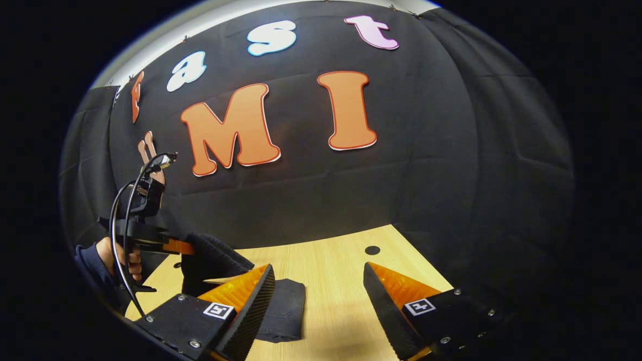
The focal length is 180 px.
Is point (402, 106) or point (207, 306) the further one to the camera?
point (402, 106)

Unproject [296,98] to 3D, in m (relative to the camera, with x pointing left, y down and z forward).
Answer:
(0.070, -0.281, 0.467)

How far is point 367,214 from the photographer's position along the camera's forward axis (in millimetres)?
634

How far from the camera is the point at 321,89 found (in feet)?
1.52

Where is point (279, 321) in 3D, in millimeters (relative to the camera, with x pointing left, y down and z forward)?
(96, 381, 277)

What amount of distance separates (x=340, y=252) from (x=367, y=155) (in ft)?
1.27

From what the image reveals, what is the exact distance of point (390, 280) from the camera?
0.10 meters

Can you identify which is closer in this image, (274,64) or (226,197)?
(274,64)

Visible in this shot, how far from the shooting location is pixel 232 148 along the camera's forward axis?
19.54 inches

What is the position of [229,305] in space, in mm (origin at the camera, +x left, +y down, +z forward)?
(54, 83, 67)

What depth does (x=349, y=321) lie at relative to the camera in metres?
0.28

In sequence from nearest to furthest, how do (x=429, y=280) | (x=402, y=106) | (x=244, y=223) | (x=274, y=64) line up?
(x=429, y=280), (x=274, y=64), (x=402, y=106), (x=244, y=223)

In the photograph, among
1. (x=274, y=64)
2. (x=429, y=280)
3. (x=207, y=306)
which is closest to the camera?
(x=207, y=306)

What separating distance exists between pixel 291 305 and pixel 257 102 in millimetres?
654

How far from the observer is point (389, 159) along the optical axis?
56.2cm

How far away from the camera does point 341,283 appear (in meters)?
0.42

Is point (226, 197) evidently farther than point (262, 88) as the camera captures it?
Yes

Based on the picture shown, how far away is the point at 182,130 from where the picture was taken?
18.30 inches

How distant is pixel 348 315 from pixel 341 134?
570mm

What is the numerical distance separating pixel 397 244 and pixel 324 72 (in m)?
0.71

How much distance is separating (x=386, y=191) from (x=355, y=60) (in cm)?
53.2

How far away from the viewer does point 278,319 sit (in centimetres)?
28.5

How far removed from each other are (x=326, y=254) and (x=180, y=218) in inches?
25.89
